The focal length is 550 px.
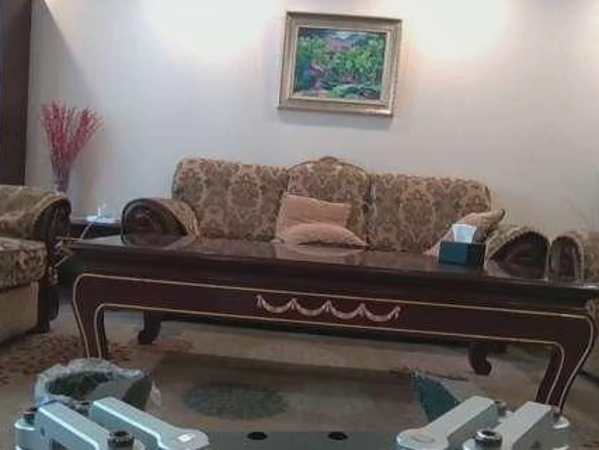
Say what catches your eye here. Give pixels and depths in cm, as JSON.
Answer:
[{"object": "trash bin", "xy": [80, 382], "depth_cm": 121.1}, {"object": "table", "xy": [333, 293], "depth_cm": 176.3}]

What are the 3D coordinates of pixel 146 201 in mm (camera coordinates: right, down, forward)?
(-844, -131, 2986)

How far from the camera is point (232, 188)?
141.27 inches

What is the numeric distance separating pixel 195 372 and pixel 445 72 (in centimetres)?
277.3

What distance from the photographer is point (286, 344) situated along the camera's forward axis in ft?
8.978

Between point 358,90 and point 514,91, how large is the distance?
1.051m

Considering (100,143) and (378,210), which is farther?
(100,143)

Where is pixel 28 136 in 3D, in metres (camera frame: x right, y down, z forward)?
(-1.968, -0.645, 3.886)

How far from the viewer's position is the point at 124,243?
182.8 centimetres

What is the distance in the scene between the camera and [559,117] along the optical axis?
12.803 ft

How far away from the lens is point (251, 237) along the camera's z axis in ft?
11.376

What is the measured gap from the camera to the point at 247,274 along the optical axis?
1751mm

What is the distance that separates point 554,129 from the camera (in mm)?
3904

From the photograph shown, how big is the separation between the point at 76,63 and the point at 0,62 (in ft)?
1.729

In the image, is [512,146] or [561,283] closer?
[561,283]

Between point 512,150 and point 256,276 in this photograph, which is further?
point 512,150

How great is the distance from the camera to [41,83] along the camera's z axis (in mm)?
3875

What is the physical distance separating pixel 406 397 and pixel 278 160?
86.74 inches
